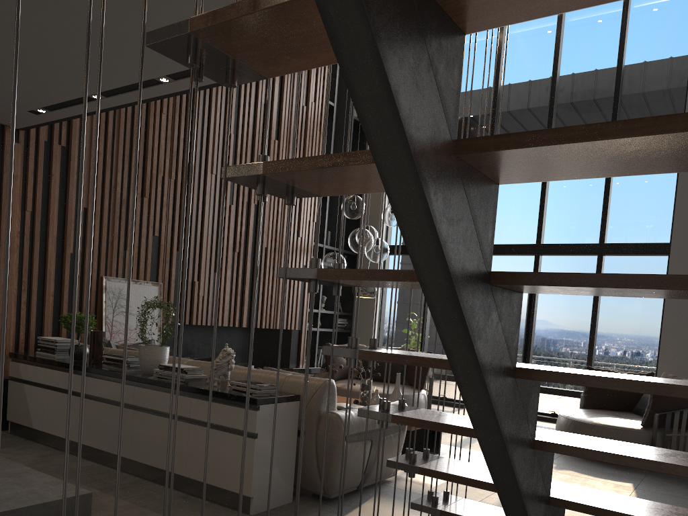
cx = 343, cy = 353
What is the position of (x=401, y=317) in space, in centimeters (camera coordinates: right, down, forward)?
(97, -61, 989)

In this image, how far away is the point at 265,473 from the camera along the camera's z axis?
3.55 m

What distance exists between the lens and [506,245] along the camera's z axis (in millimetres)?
8756

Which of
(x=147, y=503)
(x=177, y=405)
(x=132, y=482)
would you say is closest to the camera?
(x=177, y=405)

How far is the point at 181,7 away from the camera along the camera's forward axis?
286 cm

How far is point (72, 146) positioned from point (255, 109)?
2699 millimetres

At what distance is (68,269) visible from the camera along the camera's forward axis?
564cm

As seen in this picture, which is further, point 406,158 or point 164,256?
point 164,256

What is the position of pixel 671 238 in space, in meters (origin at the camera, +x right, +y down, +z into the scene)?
(4.20, -1.47, 7.55)

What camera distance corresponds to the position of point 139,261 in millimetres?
6318

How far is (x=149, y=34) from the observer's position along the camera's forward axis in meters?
1.25

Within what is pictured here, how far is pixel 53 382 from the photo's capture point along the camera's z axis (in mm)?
4660

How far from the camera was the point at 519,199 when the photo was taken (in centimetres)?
876

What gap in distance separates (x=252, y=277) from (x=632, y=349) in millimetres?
5179

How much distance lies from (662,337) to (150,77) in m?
6.63

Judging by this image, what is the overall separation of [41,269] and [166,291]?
4.67 ft

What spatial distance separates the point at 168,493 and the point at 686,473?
308 centimetres

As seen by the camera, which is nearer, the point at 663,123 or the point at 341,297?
the point at 663,123

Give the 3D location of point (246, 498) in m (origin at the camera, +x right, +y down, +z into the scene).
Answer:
(-0.58, 0.86, 3.51)

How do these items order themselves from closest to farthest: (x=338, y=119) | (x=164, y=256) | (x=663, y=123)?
(x=663, y=123)
(x=164, y=256)
(x=338, y=119)

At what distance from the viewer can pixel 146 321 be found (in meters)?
4.33

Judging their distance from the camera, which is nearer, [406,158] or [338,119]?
[406,158]

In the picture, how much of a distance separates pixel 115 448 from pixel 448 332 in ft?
11.6
